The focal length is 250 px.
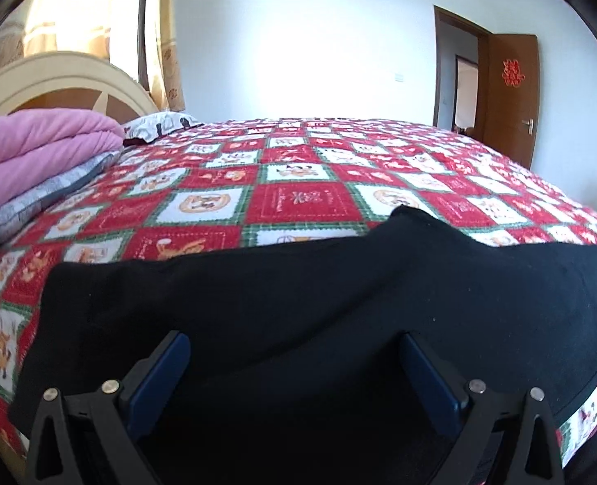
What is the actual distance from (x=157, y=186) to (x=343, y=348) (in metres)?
0.30

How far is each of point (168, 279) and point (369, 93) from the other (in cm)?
255.6

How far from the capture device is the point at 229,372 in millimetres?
90

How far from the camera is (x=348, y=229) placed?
7.50 inches

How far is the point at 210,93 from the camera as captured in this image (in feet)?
6.35

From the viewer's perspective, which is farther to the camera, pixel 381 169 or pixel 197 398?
pixel 381 169

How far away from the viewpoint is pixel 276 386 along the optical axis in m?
0.09

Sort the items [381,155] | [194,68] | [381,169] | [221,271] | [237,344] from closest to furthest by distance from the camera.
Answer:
[237,344]
[221,271]
[381,169]
[381,155]
[194,68]

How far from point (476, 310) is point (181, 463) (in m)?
0.16

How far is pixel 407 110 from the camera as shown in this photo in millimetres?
2149

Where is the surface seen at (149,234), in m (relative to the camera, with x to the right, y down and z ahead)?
(-0.126, -0.009, 0.186)

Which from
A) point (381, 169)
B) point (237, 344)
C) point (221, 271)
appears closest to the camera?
point (237, 344)

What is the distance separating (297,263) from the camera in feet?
0.41

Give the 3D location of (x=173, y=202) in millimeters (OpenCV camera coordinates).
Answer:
(-130, -44, 238)

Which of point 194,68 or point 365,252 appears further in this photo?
point 194,68

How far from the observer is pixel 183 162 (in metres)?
0.41

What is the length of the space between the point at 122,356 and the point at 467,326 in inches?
6.65

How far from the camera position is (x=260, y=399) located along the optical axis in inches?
3.27

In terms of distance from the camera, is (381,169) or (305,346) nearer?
(305,346)

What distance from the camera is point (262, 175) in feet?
1.00

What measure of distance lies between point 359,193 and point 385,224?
111 millimetres

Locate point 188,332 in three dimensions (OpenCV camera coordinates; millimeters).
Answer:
(-48, 39, 98)

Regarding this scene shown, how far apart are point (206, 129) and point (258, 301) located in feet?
3.42
